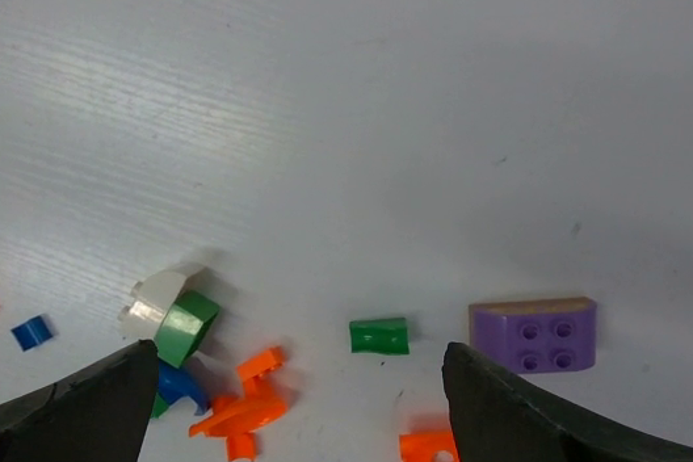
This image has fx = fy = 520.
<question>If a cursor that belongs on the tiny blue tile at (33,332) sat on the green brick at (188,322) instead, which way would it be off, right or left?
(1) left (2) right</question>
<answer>(2) right</answer>
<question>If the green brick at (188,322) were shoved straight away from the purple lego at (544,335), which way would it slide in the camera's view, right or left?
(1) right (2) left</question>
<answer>(2) left</answer>
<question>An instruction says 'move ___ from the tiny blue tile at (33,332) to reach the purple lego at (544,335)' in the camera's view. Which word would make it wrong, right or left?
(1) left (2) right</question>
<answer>(1) left</answer>
